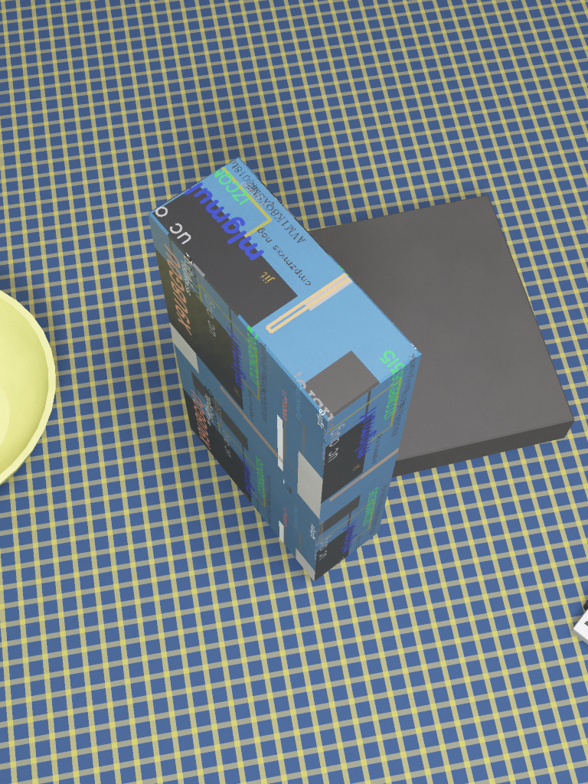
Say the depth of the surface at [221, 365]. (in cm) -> 38.8 cm
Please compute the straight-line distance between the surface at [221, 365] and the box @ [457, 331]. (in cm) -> 15.5 cm
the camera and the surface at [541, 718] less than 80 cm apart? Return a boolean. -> true
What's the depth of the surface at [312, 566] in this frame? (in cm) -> 46.0 cm
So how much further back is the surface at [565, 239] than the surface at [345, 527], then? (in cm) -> 11.4 cm
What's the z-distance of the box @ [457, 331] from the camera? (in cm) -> 50.5 cm
